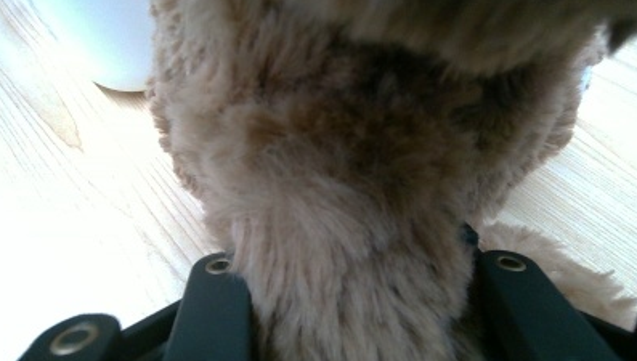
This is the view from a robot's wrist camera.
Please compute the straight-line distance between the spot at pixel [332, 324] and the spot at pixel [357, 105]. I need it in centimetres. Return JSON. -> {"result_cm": 4.2}
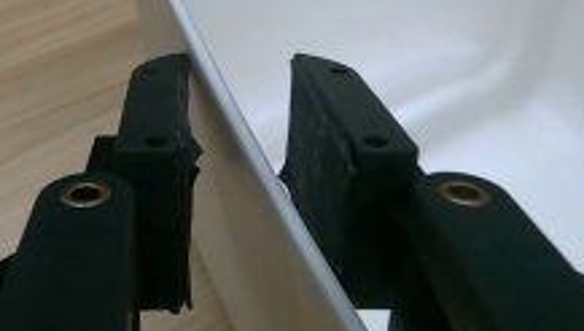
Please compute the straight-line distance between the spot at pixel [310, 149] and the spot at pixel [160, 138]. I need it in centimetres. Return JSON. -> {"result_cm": 2.9}
